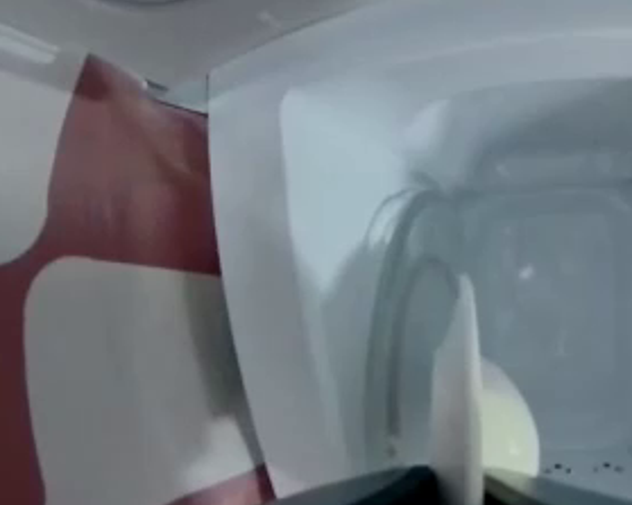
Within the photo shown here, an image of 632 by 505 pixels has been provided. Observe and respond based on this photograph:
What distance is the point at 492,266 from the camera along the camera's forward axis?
0.293m

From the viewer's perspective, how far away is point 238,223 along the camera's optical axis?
0.103 meters

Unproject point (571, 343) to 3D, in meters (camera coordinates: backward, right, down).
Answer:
(-0.252, 0.237, 0.084)

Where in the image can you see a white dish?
[463,397]

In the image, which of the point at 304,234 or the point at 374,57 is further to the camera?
the point at 304,234

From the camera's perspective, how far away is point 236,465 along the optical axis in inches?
4.67

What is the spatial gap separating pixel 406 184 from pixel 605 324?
10.05 inches

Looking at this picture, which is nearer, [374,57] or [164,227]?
[374,57]

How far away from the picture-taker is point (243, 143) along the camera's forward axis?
3.97 inches

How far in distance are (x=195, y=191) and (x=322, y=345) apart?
0.230 ft

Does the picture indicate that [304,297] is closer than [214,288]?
Yes

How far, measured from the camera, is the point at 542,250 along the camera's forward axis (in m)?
0.269

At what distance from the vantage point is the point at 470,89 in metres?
0.093

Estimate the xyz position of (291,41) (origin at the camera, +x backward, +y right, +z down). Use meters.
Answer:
(-0.079, -0.008, -0.050)

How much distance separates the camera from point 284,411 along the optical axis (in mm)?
101

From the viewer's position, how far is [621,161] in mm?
193

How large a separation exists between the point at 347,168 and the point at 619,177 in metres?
0.259

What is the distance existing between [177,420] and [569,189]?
326 millimetres
